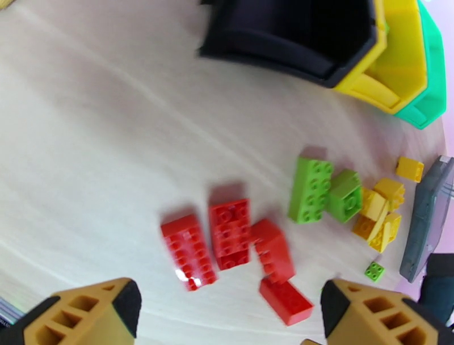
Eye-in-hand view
Compute the x-y correction (gripper frame, no approach) needed to point the gripper at the yellow bin at column 390, row 77. Measure in inches. 7.7 inches to the right, 3.6 inches up
How far are the pincers' tips from the green lego at column 312, row 175? Measure in inches. 6.0 inches
In this image, how far are the gripper's fingertips from the green brick at column 374, row 271? Measure in inches. 15.6 inches
tcp to the yellow bin at column 390, row 77 along the approach axis, how far
Measure in inches. 7.5 inches
